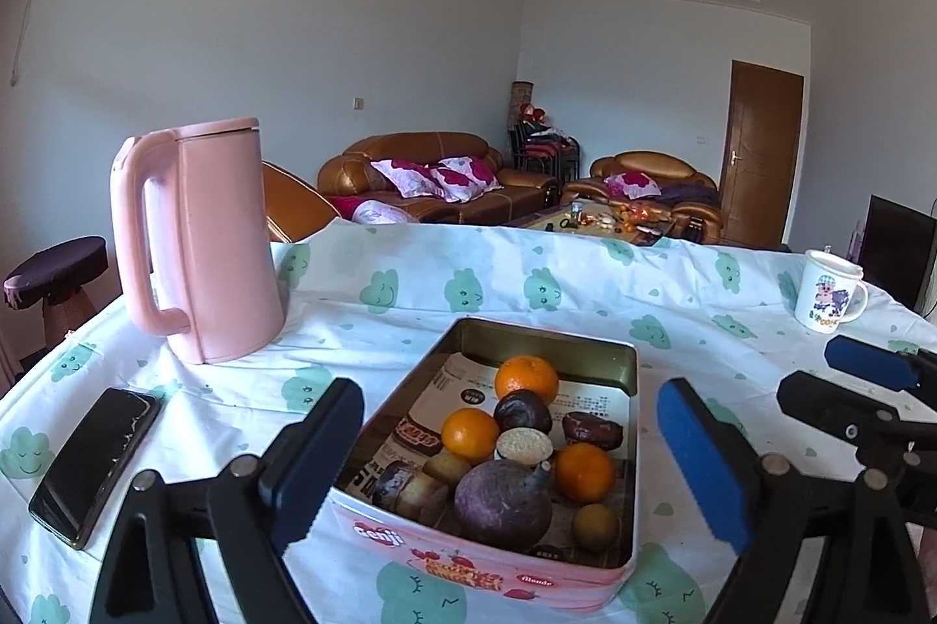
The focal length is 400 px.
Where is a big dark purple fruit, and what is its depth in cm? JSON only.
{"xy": [504, 502], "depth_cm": 16.1}
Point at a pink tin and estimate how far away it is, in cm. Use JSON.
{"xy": [468, 562], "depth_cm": 13.8}
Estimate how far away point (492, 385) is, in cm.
31.1
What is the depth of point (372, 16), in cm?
247.4
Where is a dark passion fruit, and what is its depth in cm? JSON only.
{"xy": [524, 411], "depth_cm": 24.5}
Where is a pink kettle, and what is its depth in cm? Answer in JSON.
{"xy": [203, 244], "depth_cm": 26.1}
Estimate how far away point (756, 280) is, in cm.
50.7
